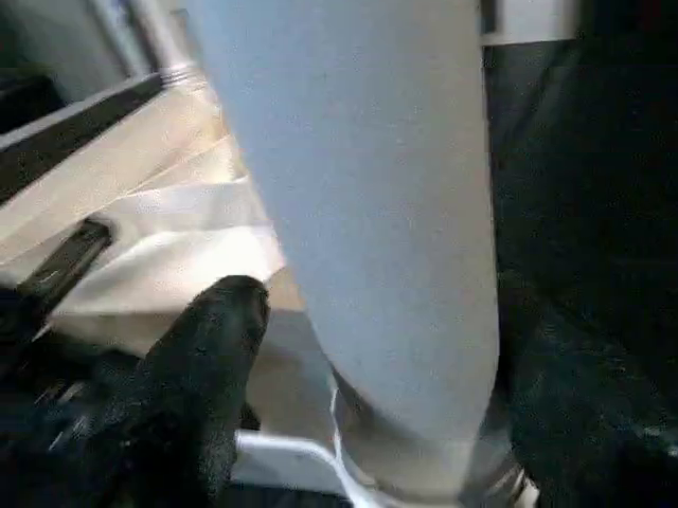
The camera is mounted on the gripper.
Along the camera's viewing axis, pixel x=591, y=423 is 6.3 centimetres out.
